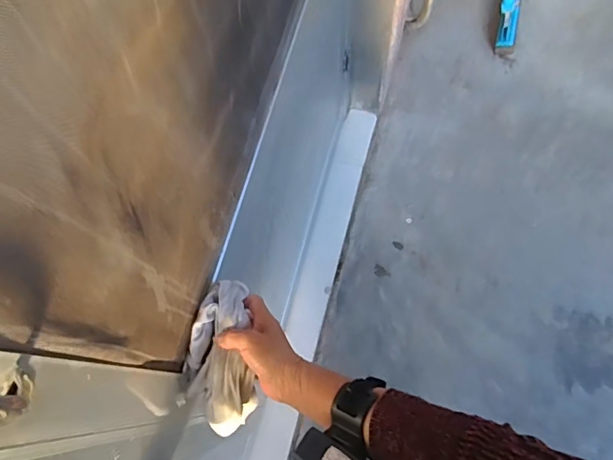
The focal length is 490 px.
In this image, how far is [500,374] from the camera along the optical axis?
4.064ft

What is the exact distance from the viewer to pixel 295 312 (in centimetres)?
127.1

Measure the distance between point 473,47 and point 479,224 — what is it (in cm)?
60.0

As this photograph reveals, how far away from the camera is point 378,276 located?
1324mm

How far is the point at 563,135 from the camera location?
1.440 metres

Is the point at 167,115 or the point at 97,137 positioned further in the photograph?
the point at 167,115

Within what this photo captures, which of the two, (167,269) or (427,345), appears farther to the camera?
(427,345)

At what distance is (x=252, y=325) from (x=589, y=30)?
1.546 meters

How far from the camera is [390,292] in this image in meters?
1.312

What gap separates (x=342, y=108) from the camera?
1.459 metres

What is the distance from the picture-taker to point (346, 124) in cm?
145.8

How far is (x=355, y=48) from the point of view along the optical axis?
3.869 feet

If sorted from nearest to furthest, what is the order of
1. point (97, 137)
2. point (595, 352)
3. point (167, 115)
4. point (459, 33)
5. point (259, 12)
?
point (97, 137) < point (167, 115) < point (259, 12) < point (595, 352) < point (459, 33)

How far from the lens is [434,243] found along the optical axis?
135.6 cm

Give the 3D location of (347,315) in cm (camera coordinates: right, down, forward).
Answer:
(11.0, 22.9, 129.6)

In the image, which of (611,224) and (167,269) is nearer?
(167,269)

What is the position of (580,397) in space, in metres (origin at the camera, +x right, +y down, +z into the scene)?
(0.686, 0.418, 1.216)

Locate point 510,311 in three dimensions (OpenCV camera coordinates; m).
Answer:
(0.543, 0.218, 1.295)

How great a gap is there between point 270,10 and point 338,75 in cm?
67.7

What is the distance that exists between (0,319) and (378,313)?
111.4 cm

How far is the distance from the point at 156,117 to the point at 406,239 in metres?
1.033

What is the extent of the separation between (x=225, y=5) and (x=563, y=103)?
4.403 feet

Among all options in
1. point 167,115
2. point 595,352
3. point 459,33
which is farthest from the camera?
point 459,33
